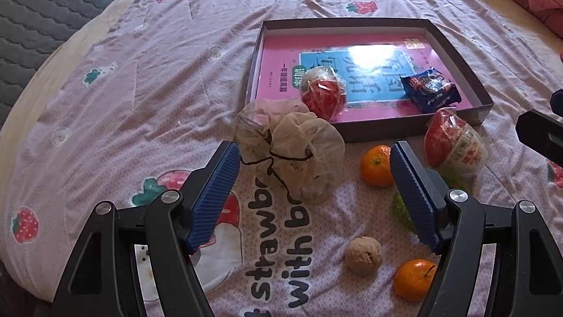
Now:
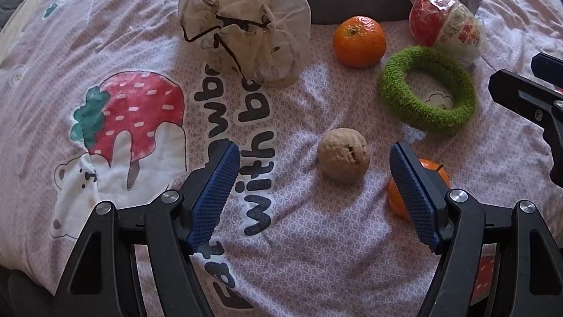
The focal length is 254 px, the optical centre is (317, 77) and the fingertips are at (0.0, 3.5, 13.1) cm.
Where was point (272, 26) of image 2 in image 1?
[314, 160]
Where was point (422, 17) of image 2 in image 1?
[434, 143]
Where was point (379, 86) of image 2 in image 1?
[394, 203]
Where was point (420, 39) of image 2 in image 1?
[431, 161]
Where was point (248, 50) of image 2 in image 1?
[296, 180]
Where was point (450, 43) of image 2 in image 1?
[455, 164]
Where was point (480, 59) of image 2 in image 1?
[482, 167]
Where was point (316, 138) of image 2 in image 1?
[344, 241]
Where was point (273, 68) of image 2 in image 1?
[313, 189]
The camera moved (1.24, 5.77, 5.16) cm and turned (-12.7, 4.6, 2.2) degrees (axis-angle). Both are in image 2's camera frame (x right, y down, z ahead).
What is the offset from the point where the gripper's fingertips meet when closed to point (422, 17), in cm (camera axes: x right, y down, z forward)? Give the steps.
Same point in image 1: (434, 143)
Lens distortion: too large to triangulate
Depth ≈ 19.2 cm
Right of the camera ≈ 8.6 cm
Down from the camera ≈ -4.9 cm
Offset = (right, down, depth) - fingertips = (8.6, -4.9, 19.2) - (0.0, 3.5, 13.1) = (8.6, -8.4, 6.1) cm
If I closed now, would that point be between the fingertips? no
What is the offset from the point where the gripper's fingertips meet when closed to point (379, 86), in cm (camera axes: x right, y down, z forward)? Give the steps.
Same point in image 1: (394, 203)
Lens distortion: too large to triangulate
Depth ≈ 17.7 cm
Right of the camera = (x - centre x) × depth / focal length = (379 - 317) × 17.7 / 254 = 4.3 cm
Down from the camera = (y - centre y) × depth / focal length = (86 - 77) × 17.7 / 254 = 0.6 cm
Offset = (right, down, depth) - fingertips = (4.3, 0.6, 17.7) - (0.0, 3.5, 13.1) = (4.3, -2.9, 4.6) cm
If I closed now, would that point be between the fingertips? no
